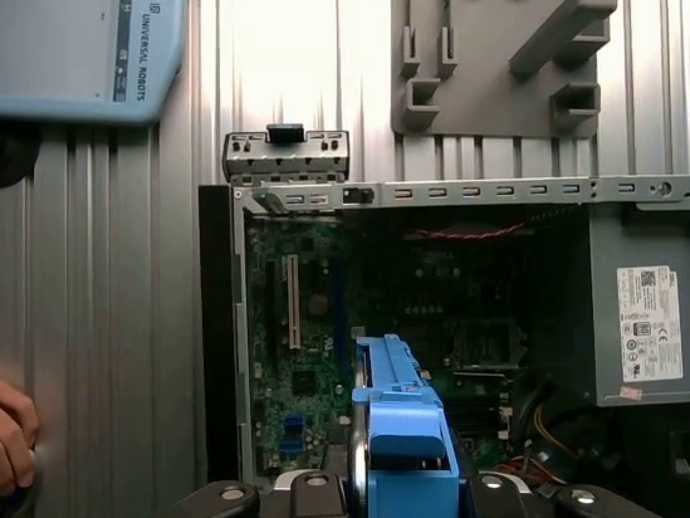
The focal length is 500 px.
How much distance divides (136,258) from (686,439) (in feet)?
1.558

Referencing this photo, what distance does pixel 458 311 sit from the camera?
46.7 cm

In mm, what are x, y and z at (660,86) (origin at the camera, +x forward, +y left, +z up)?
(498, -323, 177)

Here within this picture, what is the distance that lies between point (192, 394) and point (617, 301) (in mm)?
375

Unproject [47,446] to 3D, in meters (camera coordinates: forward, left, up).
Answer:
(0.474, 0.283, -0.179)

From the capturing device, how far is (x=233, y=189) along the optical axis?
1.034 ft

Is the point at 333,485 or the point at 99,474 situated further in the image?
the point at 99,474

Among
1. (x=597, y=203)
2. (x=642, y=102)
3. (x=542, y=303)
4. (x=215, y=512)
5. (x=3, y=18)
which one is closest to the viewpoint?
(x=215, y=512)

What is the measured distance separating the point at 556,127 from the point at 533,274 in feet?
0.528

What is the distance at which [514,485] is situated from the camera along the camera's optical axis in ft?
0.353

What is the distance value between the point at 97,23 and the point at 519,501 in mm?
510

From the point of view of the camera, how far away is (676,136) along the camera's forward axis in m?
0.497

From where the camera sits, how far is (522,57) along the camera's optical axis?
460mm

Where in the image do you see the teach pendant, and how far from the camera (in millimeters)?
[64, 23], 450 millimeters

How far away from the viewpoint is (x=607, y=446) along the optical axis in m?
0.476

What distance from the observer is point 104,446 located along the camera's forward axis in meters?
0.475

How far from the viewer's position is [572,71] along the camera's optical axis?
0.489 meters

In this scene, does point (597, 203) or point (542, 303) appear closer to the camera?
point (597, 203)

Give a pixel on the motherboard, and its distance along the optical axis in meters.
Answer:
(314,311), 0.460 meters
